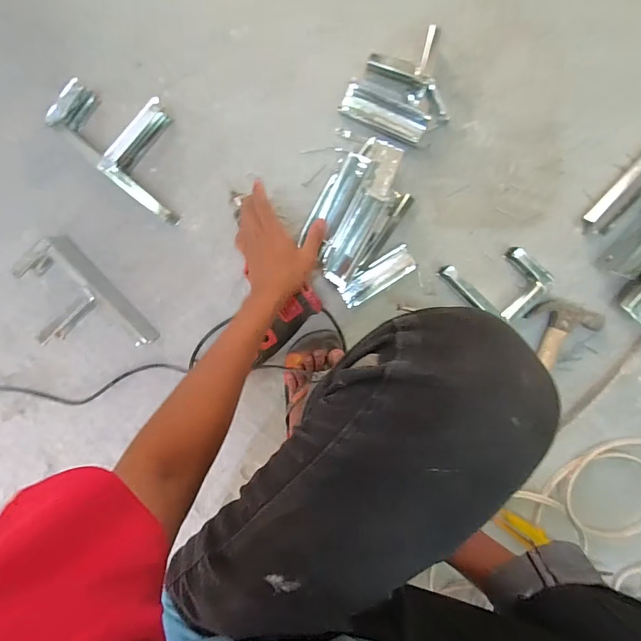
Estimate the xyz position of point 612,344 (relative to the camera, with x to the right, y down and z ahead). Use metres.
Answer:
(0.504, 0.042, 0.660)

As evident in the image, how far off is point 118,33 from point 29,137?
0.223 meters

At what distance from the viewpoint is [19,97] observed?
24.18 inches

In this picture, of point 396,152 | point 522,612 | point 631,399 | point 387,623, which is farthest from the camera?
point 631,399

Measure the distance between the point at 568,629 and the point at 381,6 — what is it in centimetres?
84.7

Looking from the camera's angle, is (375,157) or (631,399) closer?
(375,157)

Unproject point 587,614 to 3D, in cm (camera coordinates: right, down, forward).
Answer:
(27.3, 30.2, 39.1)

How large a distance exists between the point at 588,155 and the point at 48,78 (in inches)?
34.58

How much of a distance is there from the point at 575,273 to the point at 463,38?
425 millimetres

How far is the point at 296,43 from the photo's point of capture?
610 millimetres

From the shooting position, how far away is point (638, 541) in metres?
0.689

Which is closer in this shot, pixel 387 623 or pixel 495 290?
pixel 387 623

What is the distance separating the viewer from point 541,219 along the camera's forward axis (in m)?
0.644

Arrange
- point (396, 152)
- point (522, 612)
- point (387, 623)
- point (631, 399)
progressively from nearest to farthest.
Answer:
1. point (387, 623)
2. point (522, 612)
3. point (396, 152)
4. point (631, 399)

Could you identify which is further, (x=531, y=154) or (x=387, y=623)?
(x=531, y=154)

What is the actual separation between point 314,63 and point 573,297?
0.596m

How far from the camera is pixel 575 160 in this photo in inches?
24.79

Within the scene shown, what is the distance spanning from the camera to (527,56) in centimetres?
61.1

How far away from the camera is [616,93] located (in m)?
0.616

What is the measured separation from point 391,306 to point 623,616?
1.458ft

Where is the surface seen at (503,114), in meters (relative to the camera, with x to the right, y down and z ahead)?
(0.298, -0.334, 0.619)

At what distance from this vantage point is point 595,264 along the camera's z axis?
2.139 feet

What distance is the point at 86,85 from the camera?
1.978ft
